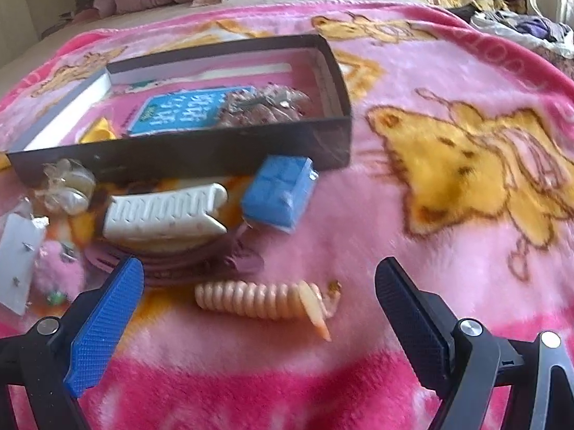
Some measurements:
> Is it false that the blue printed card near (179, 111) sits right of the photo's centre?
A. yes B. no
A. yes
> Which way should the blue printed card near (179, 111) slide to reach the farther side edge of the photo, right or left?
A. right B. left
A. right
